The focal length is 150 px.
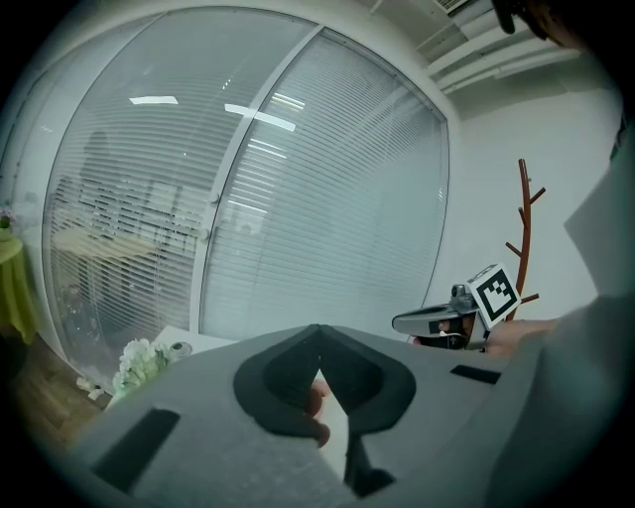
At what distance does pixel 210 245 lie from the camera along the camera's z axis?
387 millimetres

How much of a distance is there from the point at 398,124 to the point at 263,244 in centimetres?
86.0

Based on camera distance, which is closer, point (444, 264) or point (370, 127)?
point (370, 127)

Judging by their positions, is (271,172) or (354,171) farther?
(354,171)

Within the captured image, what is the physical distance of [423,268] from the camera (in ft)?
2.41

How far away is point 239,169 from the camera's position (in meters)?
0.39

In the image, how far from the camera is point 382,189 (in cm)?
57.3

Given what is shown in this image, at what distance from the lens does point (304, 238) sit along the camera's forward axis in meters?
0.49

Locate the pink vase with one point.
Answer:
[316,402]

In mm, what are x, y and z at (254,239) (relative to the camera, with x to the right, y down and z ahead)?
(-197, -40, 438)

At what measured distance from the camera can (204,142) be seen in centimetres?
33.1

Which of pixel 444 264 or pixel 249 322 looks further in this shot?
pixel 444 264

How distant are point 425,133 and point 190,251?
4.204ft

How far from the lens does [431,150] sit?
2.203 ft

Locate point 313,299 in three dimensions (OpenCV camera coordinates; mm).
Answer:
(-20, 171, 533)

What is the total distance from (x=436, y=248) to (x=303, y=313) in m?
0.83

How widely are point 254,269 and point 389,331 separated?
2.445ft

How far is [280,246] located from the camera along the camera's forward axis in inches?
18.46
